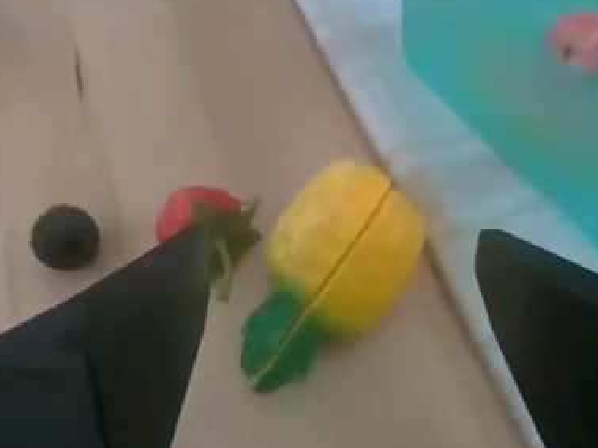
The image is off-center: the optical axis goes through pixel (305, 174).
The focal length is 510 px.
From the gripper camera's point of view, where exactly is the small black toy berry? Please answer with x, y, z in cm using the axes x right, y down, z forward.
(-8.7, 2.4, 18.4)

